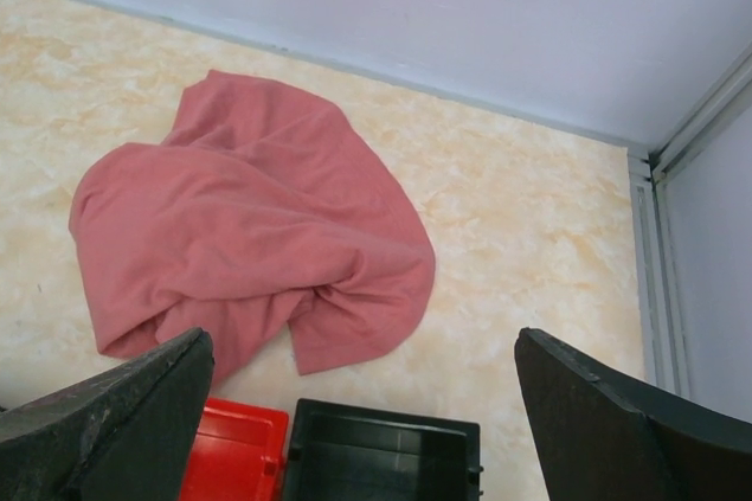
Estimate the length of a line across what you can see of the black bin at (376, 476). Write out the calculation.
Actual size ≈ 11.9 cm
Edge pixels: (285, 472), (479, 481)
Size in the image = √((479 − 285)² + (481 − 472)²) = 194 px
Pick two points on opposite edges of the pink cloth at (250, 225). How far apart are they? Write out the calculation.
Actual size ≈ 29.2 cm
Edge pixels: (80, 265), (403, 190)
Size in the image = √((403 − 80)² + (265 − 190)²) = 332 px
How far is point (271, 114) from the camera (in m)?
0.527
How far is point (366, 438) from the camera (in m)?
0.381
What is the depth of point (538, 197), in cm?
54.9
